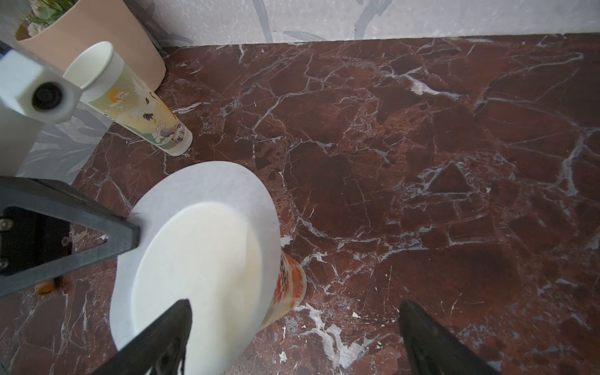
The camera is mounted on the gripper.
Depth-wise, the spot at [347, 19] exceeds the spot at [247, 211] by 10.7 inches.
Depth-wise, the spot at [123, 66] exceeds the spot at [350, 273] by 1.6 inches.
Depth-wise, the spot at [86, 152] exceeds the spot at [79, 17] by 7.5 inches.
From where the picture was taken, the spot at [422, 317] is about 3.1 inches away.
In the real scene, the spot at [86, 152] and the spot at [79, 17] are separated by 12.6 inches, point to point.
